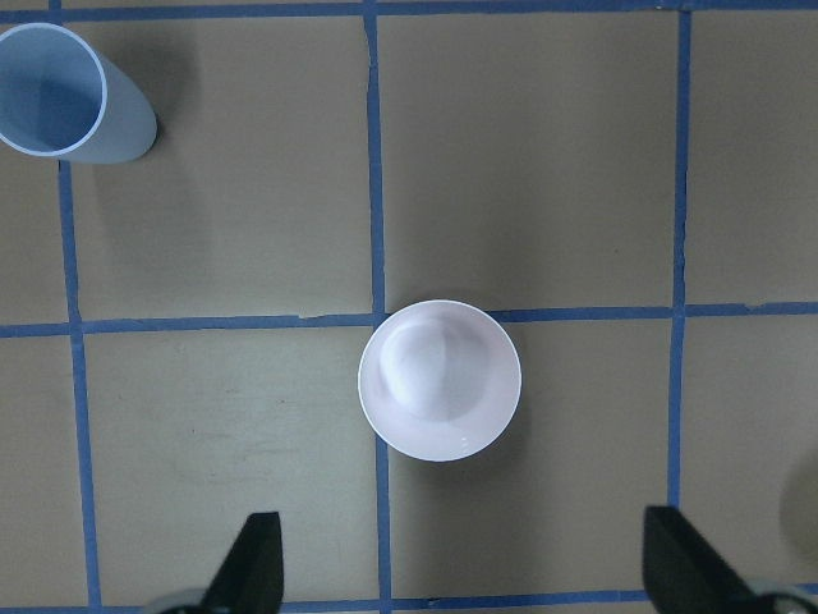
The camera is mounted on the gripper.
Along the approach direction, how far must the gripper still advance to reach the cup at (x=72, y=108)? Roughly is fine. 30 centimeters.
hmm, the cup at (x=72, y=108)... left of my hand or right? Left.
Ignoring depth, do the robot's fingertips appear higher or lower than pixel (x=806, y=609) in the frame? Higher.
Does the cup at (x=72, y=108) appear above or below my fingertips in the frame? Above.
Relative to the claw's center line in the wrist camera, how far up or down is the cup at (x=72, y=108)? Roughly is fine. 17 centimeters up.
